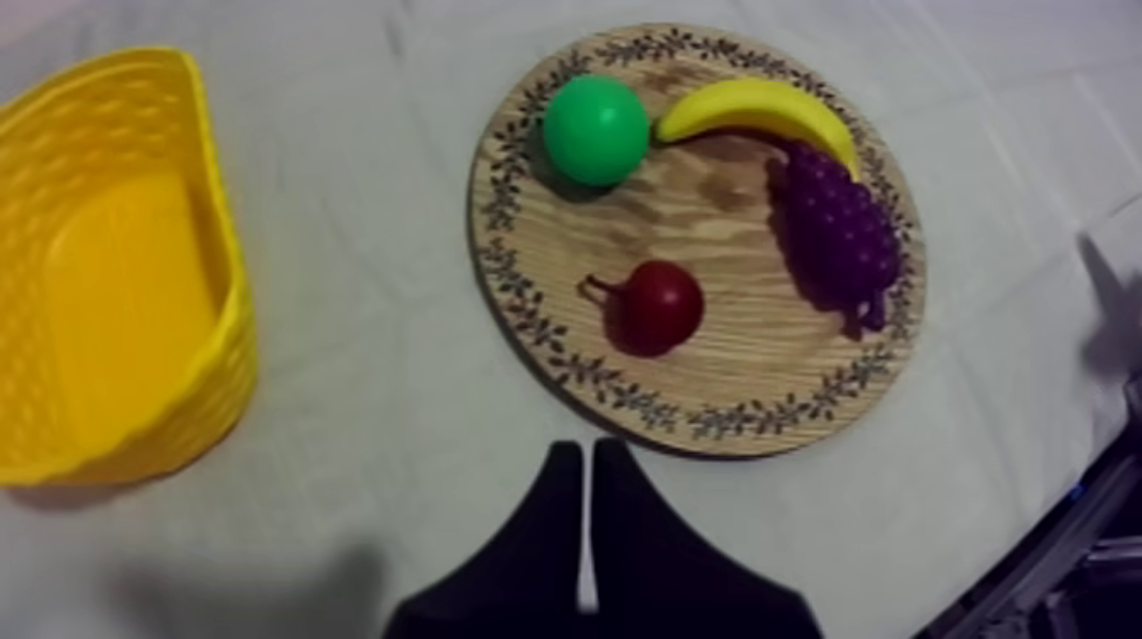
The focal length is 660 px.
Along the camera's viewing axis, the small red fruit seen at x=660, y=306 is 35.6 centimeters out.
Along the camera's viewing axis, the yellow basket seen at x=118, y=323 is 34.6 centimeters out.
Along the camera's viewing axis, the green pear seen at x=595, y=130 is 37.2 centimeters out.
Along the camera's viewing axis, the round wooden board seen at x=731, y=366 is 39.2 centimeters out.
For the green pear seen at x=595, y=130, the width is 6.4 centimeters.
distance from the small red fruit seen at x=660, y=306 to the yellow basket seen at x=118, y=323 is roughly 33.7 centimeters
